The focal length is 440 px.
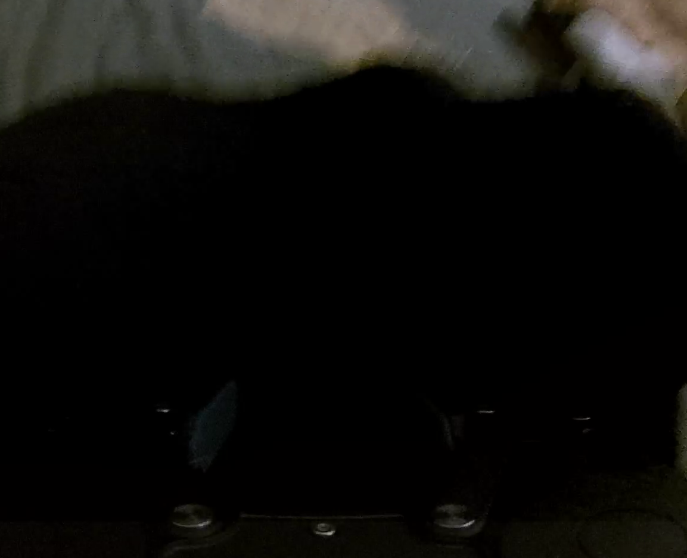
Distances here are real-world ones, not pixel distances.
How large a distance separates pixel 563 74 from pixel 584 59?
0.129 ft

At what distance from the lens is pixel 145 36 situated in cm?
27.3

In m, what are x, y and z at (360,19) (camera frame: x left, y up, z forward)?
(-0.021, 0.270, 0.408)

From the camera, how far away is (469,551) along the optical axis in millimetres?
53

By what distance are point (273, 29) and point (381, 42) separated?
0.379ft

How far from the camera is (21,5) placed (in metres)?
0.241

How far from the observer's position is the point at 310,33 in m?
0.357

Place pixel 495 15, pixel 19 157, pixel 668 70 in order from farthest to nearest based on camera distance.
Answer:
pixel 668 70, pixel 495 15, pixel 19 157

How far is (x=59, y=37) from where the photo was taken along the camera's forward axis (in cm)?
24.0

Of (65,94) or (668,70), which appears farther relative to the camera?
(668,70)

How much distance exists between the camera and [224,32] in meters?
0.310

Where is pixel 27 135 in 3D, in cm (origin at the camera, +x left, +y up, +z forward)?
(17.3, 8.0, 19.0)

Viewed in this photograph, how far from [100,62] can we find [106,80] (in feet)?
0.077

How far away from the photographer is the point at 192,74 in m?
0.270

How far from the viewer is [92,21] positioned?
10.28 inches

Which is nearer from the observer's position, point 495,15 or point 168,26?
point 168,26

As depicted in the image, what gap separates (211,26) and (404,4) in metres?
0.287

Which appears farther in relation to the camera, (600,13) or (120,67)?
(600,13)

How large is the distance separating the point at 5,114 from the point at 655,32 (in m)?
1.498

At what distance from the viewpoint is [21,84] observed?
208 mm

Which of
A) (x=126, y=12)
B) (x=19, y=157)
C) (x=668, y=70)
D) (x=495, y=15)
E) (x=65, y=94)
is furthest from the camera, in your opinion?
(x=668, y=70)

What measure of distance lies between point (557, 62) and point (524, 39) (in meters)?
0.069

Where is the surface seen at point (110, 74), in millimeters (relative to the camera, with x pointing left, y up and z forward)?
(152, 136, 241)
